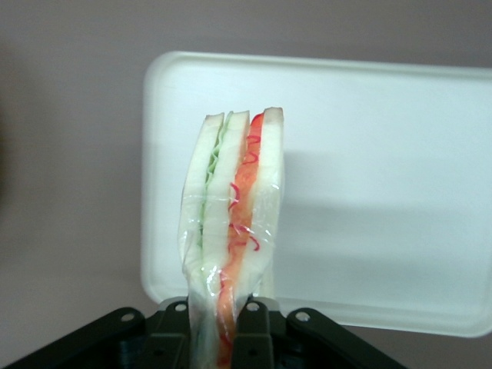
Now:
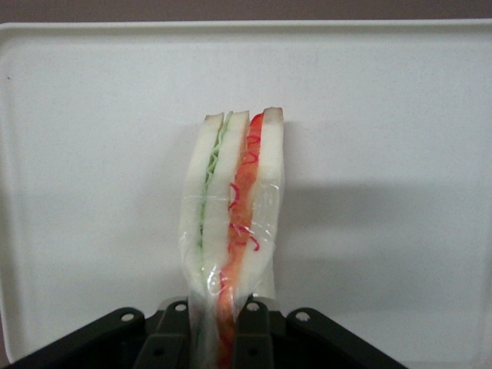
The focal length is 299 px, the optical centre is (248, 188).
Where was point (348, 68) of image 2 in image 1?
[407, 98]
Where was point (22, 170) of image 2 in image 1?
[169, 149]
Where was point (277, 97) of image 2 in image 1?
[355, 113]
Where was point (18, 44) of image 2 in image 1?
[180, 64]
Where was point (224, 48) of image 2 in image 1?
[322, 77]
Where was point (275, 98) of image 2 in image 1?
[354, 114]
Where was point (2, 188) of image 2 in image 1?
[153, 161]
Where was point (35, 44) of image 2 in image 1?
[192, 65]
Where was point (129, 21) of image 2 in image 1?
[258, 53]
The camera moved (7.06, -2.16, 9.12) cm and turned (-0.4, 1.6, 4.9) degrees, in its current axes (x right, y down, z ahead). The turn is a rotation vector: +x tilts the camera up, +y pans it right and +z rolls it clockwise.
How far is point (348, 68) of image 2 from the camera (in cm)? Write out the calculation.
In image 1: (407, 98)
Lens distortion: small
Corrected for the turn = (407, 98) rotated by (0.4, -1.6, -4.9) degrees = (389, 84)
Disparity in x = 389 - 348 = 41 px
Pixels from centre = 389 - 248 = 141 px
Depth = (focal length * move right - pixels from centre * move ahead) / disparity = (299 * 7.06 - 141 * 9.12) / 41 = (2110.94 - 1285.92) / 41 = 825.02 / 41 = 20.1 cm
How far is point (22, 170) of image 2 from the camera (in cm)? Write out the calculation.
In image 1: (169, 149)
Lens distortion: small
Corrected for the turn = (169, 149) rotated by (0.4, -1.6, -4.9) degrees = (157, 154)
Disparity in x = 157 - 22 = 135 px
Pixels from centre = 157 - 248 = -91 px
Depth = (focal length * move right - pixels from centre * move ahead) / disparity = (299 * 7.06 - (-91) * 9.12) / 135 = (2110.94 - (-829.92)) / 135 = 2940.86 / 135 = 21.8 cm
